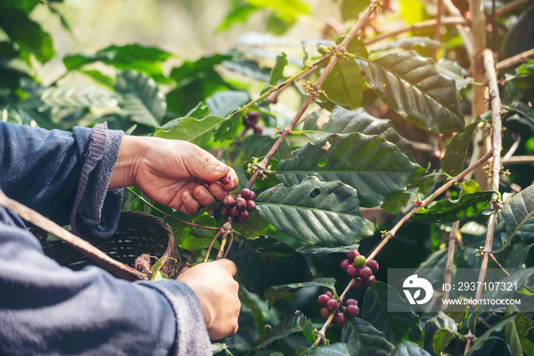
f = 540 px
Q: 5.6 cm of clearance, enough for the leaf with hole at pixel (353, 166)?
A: no
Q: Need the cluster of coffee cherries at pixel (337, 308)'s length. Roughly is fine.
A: about 5 cm
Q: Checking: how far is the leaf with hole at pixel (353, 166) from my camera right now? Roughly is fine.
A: about 73 cm
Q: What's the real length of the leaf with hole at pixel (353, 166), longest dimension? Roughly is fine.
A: about 19 cm
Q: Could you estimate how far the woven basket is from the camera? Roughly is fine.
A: about 80 cm
